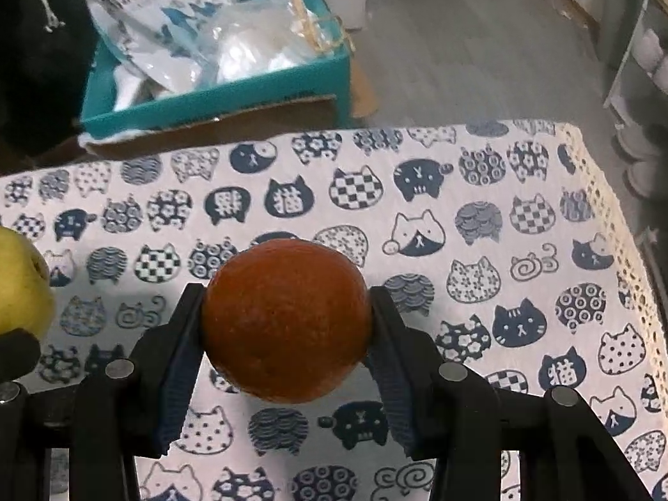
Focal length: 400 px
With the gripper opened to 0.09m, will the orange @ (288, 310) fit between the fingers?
Yes.

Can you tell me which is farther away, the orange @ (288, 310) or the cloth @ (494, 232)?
The cloth, by depth.

